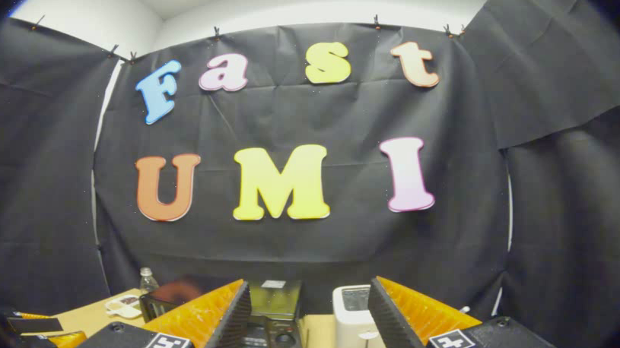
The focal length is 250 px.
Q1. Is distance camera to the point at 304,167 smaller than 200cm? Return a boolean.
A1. true

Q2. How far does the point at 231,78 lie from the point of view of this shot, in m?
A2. roughly 0.972m

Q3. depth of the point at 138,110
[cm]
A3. roughly 95.1cm

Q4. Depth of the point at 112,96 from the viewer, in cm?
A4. roughly 90.6cm

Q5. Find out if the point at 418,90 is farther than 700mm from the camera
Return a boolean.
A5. true

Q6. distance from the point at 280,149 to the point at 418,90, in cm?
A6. roughly 63.4cm

